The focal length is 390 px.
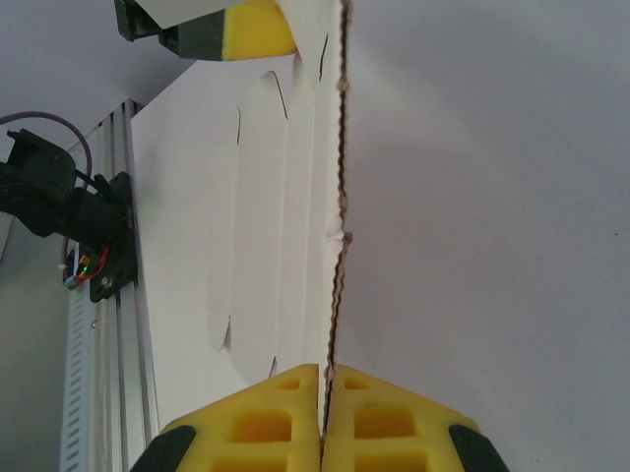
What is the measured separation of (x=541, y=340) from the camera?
0.716 feet

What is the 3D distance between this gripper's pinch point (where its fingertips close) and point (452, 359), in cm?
17.2

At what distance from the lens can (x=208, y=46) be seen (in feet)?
0.641

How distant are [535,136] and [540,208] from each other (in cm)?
6.0

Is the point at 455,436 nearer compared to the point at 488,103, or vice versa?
the point at 455,436

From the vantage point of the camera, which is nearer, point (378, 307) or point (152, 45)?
point (378, 307)

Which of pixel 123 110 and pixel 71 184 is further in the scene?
pixel 123 110

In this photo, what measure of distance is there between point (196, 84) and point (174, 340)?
40.7cm

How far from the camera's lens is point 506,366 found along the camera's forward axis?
22.2cm

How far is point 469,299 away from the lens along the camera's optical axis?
249mm

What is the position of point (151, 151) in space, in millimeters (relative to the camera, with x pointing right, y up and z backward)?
(-248, 125, -572)

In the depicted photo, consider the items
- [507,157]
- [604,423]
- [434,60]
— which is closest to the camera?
[604,423]

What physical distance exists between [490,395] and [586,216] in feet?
0.406

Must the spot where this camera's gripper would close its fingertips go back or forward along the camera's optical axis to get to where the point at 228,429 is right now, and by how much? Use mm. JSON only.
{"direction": "back", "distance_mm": 29}

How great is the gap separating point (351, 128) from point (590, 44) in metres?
0.196

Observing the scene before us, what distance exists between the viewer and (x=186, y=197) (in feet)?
1.530

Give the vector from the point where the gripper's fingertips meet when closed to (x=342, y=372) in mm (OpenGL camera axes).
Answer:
(5, 5, 8)

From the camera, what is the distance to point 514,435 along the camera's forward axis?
0.675 feet

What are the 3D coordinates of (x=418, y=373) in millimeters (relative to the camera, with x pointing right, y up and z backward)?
(65, -88, -244)

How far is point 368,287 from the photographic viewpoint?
0.290m

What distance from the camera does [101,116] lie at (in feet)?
2.284

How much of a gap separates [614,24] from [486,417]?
0.292 m

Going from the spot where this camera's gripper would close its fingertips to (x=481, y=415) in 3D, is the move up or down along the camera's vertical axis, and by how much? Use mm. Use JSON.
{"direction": "down", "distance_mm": 67}

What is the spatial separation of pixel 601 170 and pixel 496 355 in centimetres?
13.5

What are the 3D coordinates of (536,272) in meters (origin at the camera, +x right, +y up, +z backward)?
(0.135, -0.023, -0.235)

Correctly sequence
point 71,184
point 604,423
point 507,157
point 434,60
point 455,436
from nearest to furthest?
point 455,436 < point 604,423 < point 507,157 < point 434,60 < point 71,184

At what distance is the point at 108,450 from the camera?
34.8 cm
